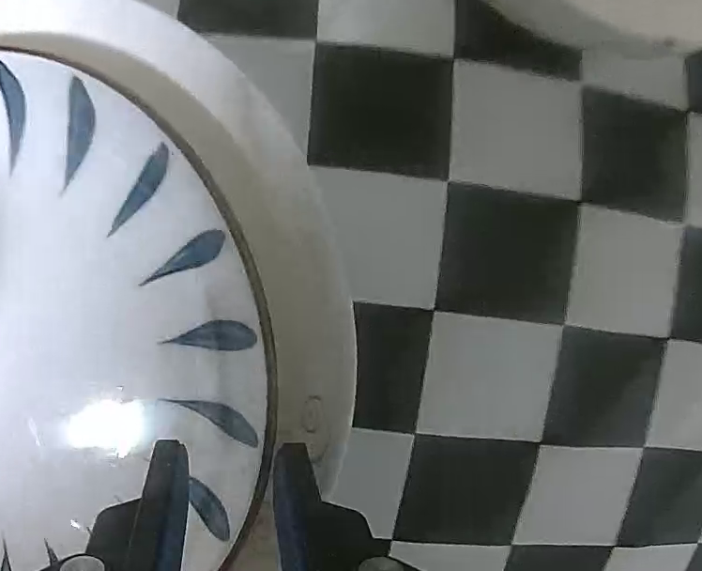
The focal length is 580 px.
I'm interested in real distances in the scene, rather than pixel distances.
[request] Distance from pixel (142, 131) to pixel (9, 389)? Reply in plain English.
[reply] roughly 8.7 cm
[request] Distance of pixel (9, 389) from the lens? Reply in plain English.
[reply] Its depth is about 14.7 cm.
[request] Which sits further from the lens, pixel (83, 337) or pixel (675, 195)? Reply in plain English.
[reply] That's pixel (675, 195).
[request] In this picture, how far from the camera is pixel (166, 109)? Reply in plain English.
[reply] Maybe 12.2 cm.
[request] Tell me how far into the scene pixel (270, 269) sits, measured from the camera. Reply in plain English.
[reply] Maybe 12.4 cm.
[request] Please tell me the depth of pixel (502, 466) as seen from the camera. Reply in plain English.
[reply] About 18.5 cm from the camera.
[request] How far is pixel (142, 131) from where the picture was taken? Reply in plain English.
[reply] Somewhere near 12.4 cm.
